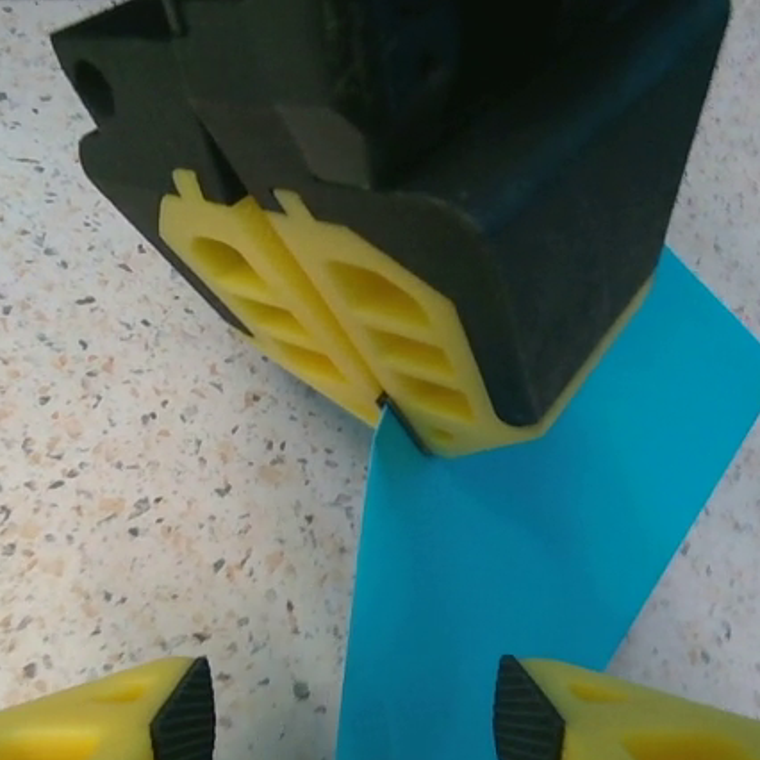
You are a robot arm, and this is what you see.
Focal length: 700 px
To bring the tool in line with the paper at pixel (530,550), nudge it right.
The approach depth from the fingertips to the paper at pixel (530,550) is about 0.05 m.
